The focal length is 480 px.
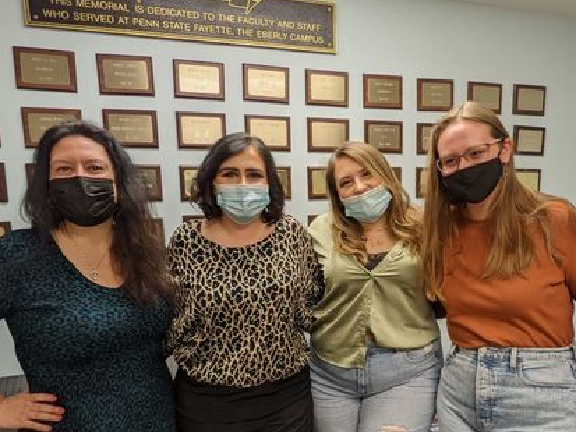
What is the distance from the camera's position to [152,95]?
2219mm

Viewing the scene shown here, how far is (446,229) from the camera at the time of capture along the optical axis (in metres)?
1.33

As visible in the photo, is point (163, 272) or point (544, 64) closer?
point (163, 272)

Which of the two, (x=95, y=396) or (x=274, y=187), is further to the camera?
(x=274, y=187)

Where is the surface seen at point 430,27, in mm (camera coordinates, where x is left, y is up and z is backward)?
(-722, 933, -2416)

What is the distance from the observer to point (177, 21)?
2207 mm

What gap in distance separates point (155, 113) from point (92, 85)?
9.8 inches

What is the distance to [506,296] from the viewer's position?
1.14 m

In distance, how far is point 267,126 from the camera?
2.30 m

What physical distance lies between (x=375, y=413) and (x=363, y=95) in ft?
5.10

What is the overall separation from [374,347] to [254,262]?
1.45 ft

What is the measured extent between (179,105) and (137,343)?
1.26 metres

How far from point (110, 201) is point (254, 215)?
14.4 inches

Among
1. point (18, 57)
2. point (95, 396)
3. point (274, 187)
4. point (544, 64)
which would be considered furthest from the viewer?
point (544, 64)

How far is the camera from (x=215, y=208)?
1.48 metres

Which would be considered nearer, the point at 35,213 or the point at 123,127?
the point at 35,213

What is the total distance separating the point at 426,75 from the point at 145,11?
1294 millimetres

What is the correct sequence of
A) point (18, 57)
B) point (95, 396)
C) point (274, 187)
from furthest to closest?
point (18, 57), point (274, 187), point (95, 396)

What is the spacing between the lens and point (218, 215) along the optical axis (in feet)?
4.95

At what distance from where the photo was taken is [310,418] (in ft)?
4.76

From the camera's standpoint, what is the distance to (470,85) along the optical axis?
97.0 inches

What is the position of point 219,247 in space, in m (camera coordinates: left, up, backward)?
(0.19, -0.10, -1.42)

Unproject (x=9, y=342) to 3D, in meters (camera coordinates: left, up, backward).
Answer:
(1.18, -0.56, -2.24)
